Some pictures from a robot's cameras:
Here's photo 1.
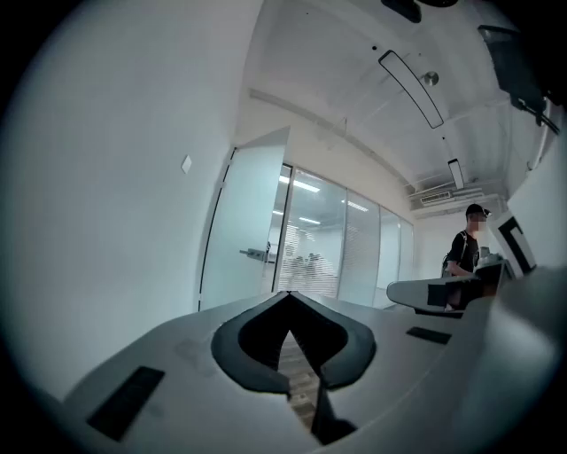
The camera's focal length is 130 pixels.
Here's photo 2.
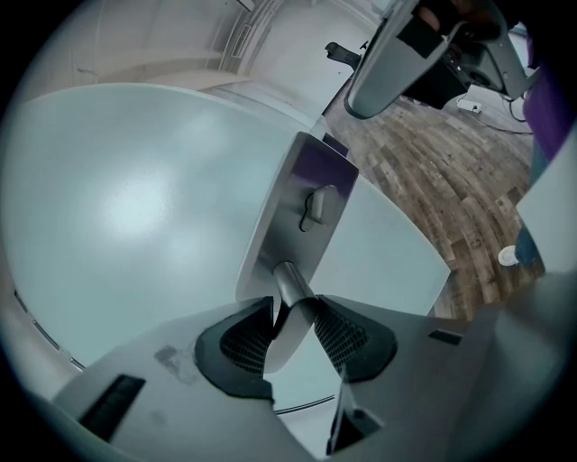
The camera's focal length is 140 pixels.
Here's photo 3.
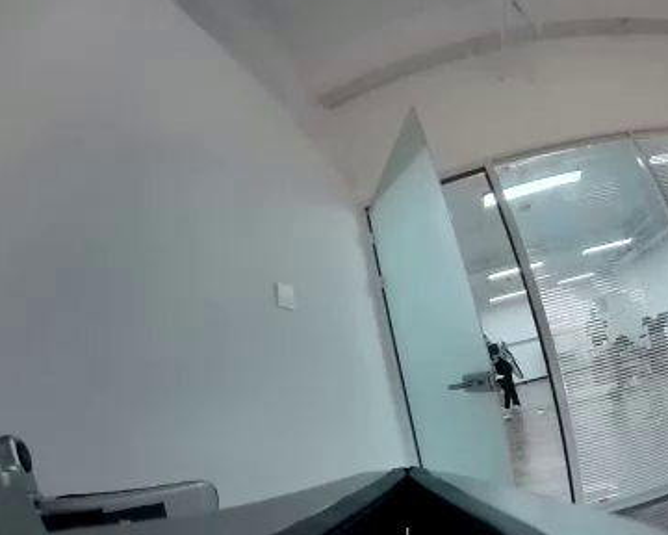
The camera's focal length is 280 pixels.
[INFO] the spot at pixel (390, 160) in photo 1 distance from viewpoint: 8.1 feet
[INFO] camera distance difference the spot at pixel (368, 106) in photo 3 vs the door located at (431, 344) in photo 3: 4.0 feet
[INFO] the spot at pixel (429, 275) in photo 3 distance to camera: 3.9 feet
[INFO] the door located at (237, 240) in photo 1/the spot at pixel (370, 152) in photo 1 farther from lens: The spot at pixel (370, 152) in photo 1
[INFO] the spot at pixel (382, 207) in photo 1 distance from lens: 8.9 feet
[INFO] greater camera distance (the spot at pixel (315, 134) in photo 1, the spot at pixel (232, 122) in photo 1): The spot at pixel (315, 134) in photo 1
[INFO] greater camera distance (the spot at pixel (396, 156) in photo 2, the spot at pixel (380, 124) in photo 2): The spot at pixel (380, 124) in photo 2
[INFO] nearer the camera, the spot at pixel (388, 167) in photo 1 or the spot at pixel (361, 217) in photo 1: The spot at pixel (361, 217) in photo 1
